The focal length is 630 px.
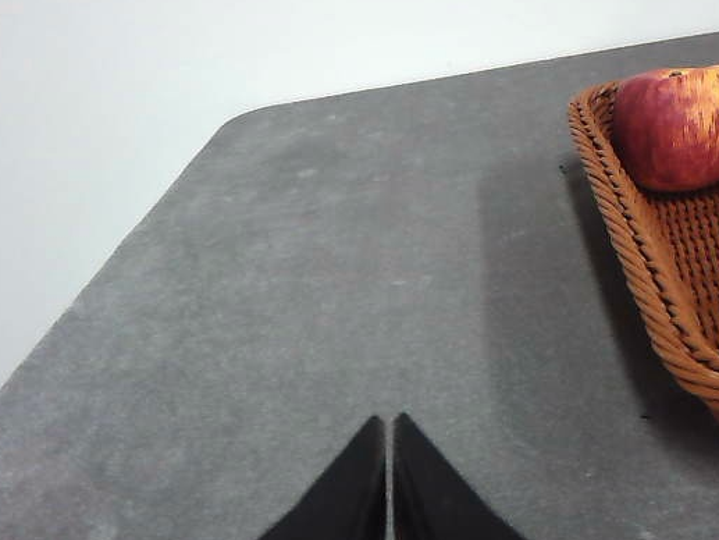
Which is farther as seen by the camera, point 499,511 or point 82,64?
point 82,64

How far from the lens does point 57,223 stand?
0.854 meters

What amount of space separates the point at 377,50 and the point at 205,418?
502 millimetres

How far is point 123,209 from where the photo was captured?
83.6 centimetres

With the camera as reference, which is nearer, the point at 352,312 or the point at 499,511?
the point at 499,511

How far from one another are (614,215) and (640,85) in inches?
4.76

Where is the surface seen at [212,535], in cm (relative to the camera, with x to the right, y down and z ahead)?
(-5.9, 10.6, 25.4)

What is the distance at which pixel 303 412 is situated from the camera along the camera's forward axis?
0.302m

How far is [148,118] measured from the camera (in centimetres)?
77.0

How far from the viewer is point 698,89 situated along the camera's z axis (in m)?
0.334

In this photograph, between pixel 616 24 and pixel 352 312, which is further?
pixel 616 24

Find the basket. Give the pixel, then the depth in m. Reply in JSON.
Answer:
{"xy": [658, 297], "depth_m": 0.224}

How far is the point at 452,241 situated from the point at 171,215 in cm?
25.7

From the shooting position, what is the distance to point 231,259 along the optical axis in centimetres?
44.7

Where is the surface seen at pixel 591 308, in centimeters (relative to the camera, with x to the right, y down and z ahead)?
(11.9, 2.0, 31.8)

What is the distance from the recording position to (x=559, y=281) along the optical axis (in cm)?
34.4

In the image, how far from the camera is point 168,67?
737 millimetres

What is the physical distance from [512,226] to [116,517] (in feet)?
0.902
